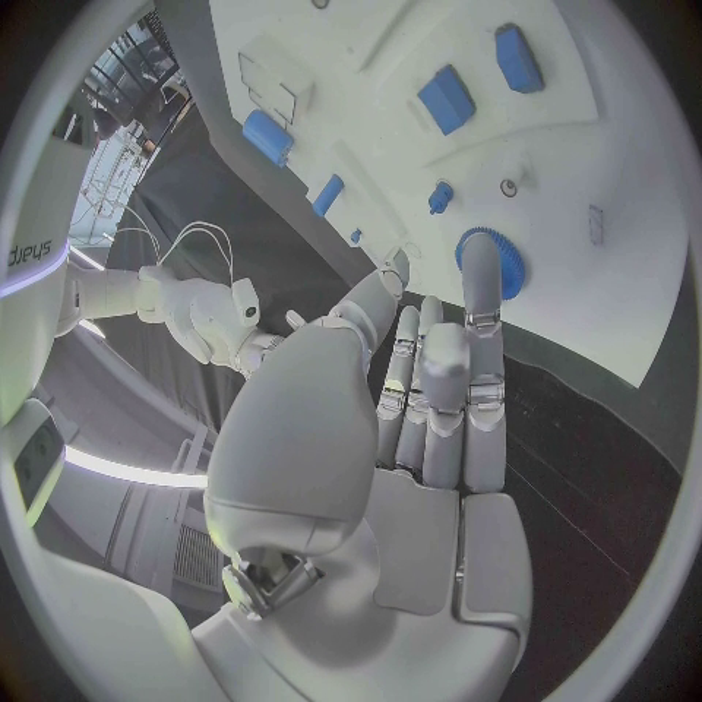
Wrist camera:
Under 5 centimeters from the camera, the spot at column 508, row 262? No.
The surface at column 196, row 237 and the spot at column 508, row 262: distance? Going straight from the surface at column 196, row 237 to the spot at column 508, row 262 covers 128.0 centimeters.
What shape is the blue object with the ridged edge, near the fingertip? It is round, like a disc with small teeth around its rim.
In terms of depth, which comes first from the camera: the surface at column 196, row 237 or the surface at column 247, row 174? In this photo, of the surface at column 196, row 237 and the surface at column 247, row 174, the one closer to the camera is the surface at column 247, row 174.
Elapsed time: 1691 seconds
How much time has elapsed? 1691 seconds
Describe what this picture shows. A grey robot hand reaches toward a white table with several blue parts on it, while another robot arm is visible at the left.
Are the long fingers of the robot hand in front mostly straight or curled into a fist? Mostly straight
